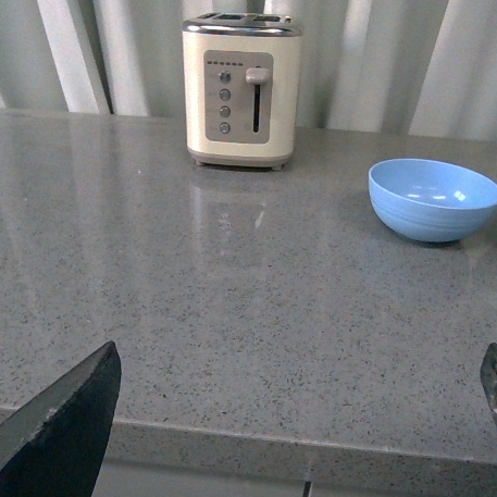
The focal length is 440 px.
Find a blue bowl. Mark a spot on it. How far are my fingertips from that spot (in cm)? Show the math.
Where the fingertips would meet: pixel (294, 359), depth ≈ 10.2 cm
Blue bowl: pixel (448, 214), depth ≈ 39.7 cm
Forward = object depth - fingertip depth = 39.7 - 10.2 = 29.5 cm
Right of the fingertips ≈ 16.7 cm
Down from the fingertips ≈ -7.0 cm
Distance = √(forward² + right² + down²) = √(29.5² + 16.7² + (-7.0)²) = 34.6 cm
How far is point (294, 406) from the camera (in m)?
0.27
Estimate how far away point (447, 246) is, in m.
0.45
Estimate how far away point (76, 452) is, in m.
0.08
